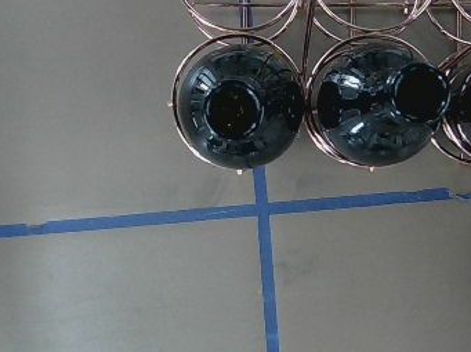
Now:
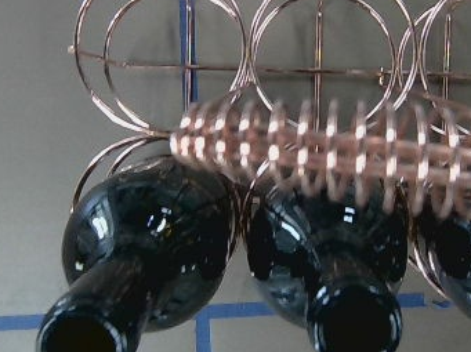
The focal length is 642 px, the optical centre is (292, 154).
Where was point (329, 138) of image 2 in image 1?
out of view
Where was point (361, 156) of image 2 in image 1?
out of view
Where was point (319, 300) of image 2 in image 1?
[391, 80]
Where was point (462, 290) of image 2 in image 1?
out of view
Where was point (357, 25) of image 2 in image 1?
out of view
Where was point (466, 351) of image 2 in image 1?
out of view
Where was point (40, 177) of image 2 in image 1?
[125, 100]
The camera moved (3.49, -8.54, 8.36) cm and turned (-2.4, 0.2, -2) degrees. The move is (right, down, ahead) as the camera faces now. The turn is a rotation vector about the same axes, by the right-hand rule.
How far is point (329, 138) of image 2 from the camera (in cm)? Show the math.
In image 1: out of view, so can't triangulate
Depth by eye ≈ 11.4 cm
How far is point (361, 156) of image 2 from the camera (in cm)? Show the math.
In image 1: out of view, so can't triangulate
Depth by eye ≈ 11.5 cm
